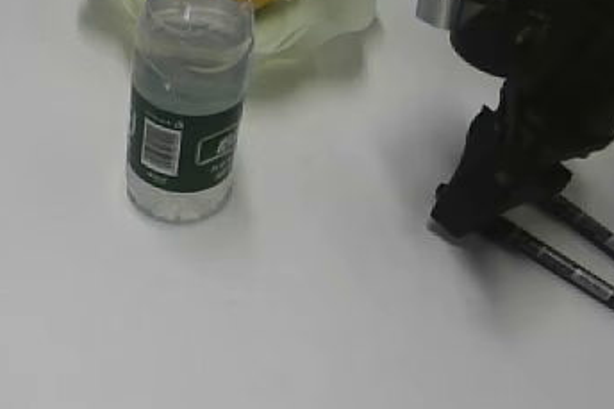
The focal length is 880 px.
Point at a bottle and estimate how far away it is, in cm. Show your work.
Location: (193, 29)
Edges: (134, 43), (249, 59)
Apparent size = sqrt((249 - 134)**2 + (59 - 43)**2) = 116 px
True size ~ 5.5 cm
Distance = focal length * true size / apparent size = 880 * 5.5 / 116 = 41.7 cm
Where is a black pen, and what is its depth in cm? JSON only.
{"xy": [504, 233], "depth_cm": 48.9}
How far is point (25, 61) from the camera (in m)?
0.566
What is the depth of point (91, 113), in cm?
53.7
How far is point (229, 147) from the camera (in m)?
0.453
